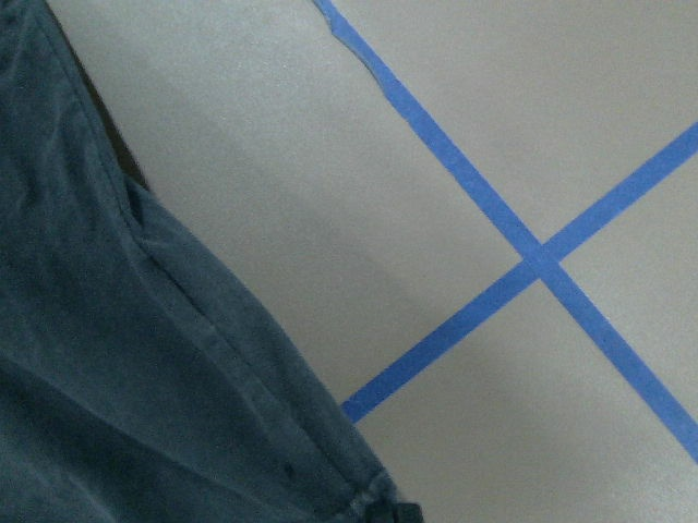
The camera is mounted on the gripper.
Q: How far does pixel (177, 73) lie from the point of view of this shot? Round it.
A: 24 centimeters
Q: camera to pixel (163, 131) distance pls
Round it.
A: 24 centimeters
Q: I'd like to know the distance between pixel (177, 73) and pixel (484, 263). Round it.
A: 17 centimeters
Q: How far back from the lens is pixel (464, 120)? Round it.
A: 23 centimeters
Q: Check: pixel (106, 149) nearer than 56 centimeters to camera? (Y/N)
A: Y
Q: What is the Euclidean distance between pixel (106, 149) and pixel (212, 157)? Round it.
A: 5 centimeters
